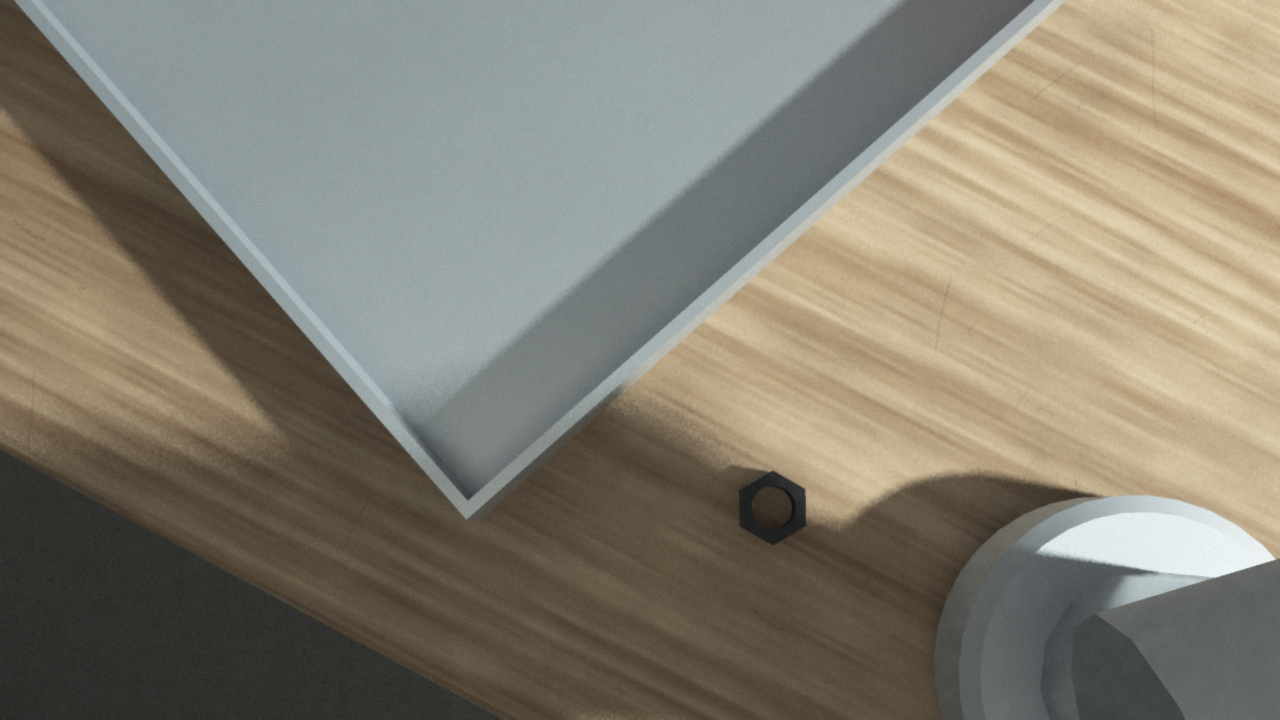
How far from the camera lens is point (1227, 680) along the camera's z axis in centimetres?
20.4

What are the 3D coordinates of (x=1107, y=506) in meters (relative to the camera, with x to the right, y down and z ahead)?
(0.109, 0.034, 0.328)

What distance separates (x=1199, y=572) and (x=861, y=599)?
0.081 metres

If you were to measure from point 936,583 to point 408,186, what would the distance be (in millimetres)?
169

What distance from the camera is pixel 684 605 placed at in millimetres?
357

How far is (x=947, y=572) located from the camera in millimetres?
359

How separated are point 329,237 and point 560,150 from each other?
64mm

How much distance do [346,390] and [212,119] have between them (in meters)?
0.079

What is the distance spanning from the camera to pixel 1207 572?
0.324m

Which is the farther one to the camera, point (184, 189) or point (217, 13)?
point (217, 13)

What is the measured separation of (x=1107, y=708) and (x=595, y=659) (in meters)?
0.150

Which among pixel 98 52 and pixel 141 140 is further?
pixel 98 52

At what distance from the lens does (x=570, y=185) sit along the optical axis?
1.202 ft

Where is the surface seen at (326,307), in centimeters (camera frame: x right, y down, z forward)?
(-8.1, -1.3, 36.3)

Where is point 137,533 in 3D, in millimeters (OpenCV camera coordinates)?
(-346, 119, 971)

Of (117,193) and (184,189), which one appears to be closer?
(184,189)

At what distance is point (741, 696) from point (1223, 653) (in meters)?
0.164

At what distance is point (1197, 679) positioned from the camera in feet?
0.673

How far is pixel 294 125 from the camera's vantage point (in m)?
0.368

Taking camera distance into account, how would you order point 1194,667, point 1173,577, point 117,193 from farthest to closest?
point 117,193, point 1173,577, point 1194,667

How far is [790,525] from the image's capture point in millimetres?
351

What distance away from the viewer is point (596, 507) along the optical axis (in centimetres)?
36.0

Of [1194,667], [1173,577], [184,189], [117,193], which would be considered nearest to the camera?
[1194,667]
